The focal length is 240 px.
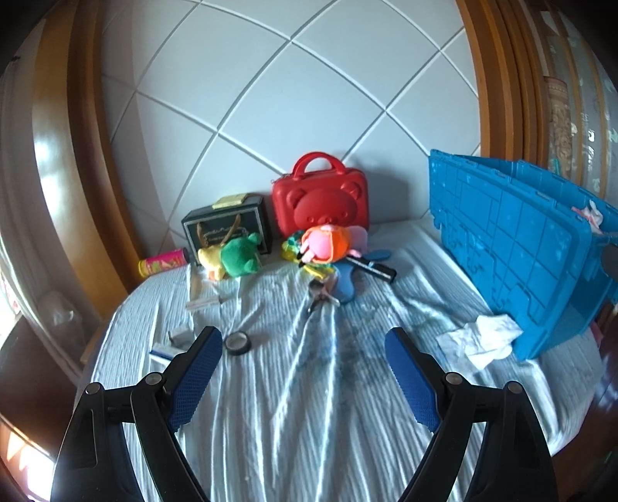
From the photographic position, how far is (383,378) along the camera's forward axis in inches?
13.82

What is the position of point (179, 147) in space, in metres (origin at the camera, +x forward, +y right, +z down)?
(0.676, -0.437, -0.405)

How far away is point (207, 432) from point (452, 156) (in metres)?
0.765

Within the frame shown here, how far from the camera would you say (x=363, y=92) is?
63.3cm

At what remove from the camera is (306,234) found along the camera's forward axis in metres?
0.620

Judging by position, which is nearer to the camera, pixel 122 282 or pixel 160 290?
pixel 160 290

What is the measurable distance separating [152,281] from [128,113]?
0.652 m

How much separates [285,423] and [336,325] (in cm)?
22.3

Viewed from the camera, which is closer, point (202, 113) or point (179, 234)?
point (202, 113)

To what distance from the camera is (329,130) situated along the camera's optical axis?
70.2 cm

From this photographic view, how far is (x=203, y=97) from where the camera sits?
598mm

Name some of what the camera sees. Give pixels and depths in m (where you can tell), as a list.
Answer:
- green plush frog [237,258]: 0.633 m
- blue plastic crate [514,247]

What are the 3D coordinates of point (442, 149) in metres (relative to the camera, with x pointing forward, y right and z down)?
(0.741, 0.539, -0.449)

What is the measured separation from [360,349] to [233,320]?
0.953ft

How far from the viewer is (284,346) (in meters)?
0.447

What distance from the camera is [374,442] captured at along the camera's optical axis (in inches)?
10.18

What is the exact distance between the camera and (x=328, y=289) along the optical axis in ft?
1.883
